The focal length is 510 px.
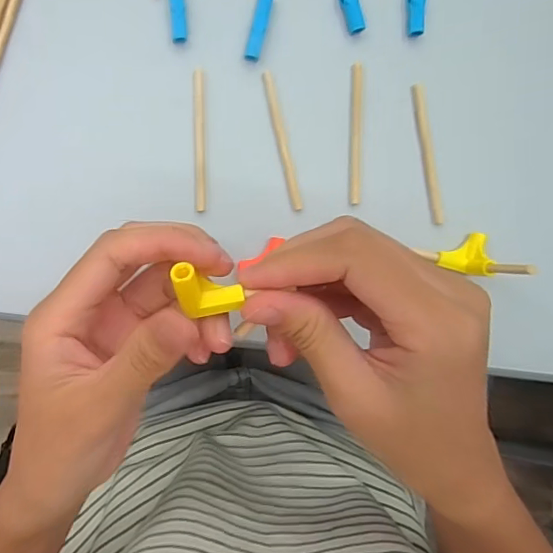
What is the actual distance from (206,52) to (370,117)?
109mm

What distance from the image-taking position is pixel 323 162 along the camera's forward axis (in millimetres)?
320

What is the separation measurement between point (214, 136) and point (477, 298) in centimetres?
18.0

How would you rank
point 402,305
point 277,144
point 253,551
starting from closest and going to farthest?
point 402,305 → point 253,551 → point 277,144

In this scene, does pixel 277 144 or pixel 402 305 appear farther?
pixel 277 144

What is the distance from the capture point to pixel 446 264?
33.2 centimetres

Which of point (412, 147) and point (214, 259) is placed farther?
point (412, 147)

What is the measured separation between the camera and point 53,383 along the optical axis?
19.3cm

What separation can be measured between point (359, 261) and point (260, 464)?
0.816 feet

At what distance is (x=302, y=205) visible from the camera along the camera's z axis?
315 millimetres

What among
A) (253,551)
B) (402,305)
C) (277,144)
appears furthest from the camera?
(277,144)

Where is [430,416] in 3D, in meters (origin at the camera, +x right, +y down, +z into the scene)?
(0.052, 0.049, 0.196)

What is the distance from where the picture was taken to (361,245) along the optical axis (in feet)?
0.59

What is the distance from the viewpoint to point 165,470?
37.8 cm

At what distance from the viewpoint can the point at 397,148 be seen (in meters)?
0.33

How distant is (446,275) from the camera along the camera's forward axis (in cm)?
20.0

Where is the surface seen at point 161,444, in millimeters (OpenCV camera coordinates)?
(-93, 133, 406)

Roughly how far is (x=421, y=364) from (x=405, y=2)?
0.25 metres

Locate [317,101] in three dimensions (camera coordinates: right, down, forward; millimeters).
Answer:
(24, -109, 318)

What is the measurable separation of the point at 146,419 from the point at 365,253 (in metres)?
0.33

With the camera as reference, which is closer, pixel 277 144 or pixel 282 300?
pixel 282 300

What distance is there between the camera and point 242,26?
1.002 ft

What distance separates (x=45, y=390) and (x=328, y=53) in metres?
0.25
